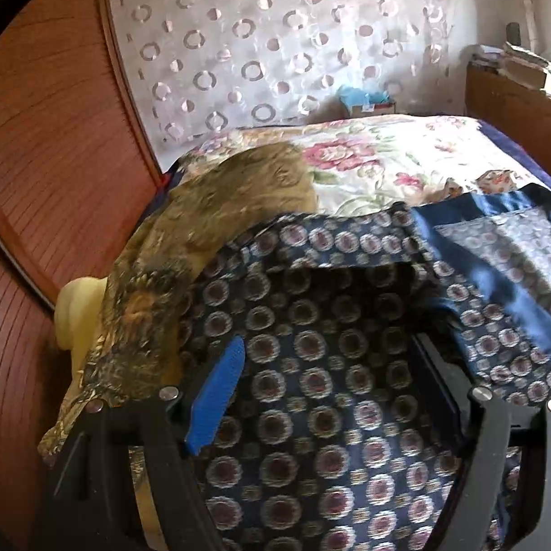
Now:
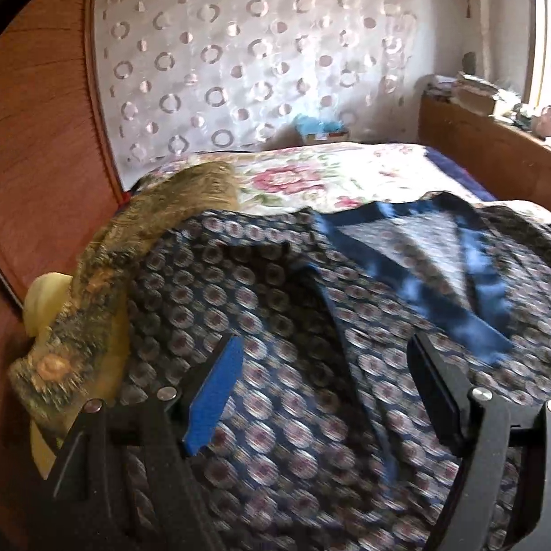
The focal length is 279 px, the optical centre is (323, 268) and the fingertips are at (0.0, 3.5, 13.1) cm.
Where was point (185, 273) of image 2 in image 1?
[261, 310]
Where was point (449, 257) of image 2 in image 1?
out of view
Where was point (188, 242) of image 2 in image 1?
[259, 261]
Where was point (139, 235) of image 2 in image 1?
[187, 246]
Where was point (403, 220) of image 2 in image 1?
[502, 218]
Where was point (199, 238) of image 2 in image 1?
[274, 255]
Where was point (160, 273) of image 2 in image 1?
[225, 309]
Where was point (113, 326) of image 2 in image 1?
[162, 379]
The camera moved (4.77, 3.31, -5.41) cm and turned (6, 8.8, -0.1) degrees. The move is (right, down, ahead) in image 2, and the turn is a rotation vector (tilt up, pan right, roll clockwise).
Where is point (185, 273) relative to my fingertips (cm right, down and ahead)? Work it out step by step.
Match in image 1: (261, 310)
Lens distortion: significant, but it mostly cancels in the depth
Corrected for the turn = (261, 310) rotated by (-6, -8.8, 0.1) degrees = (212, 343)
Parallax in y = 343 - 273 = 70 px
Pixels from centre = 343 - 268 = 75 px
Depth = (focal length * move down - pixels from centre * move ahead) / parallax = (279 * 3.31 - 75 * (-5.41)) / 70 = (923.49 - (-405.75)) / 70 = 1329.24 / 70 = 19.0 cm
Right of the camera ~ -10.3 cm
Down from the camera ~ 0.4 cm
From the fingertips = (right, down, depth) - fingertips = (-10.3, 0.4, 19.0) - (0.0, 3.5, 13.1) = (-10.3, -3.1, 5.9) cm
If I closed now, would that point be between the fingertips? no
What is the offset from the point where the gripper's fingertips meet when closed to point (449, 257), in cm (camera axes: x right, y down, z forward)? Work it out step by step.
Match in image 1: out of view, so can't triangulate
Estimated depth ~ 27.7 cm
Right of the camera ~ 13.4 cm
Down from the camera ~ -1.2 cm
From the fingertips = (right, down, depth) - fingertips = (13.4, -1.2, 27.7) - (0.0, 3.5, 13.1) = (13.4, -4.7, 14.6) cm
If I closed now, would that point be between the fingertips? no
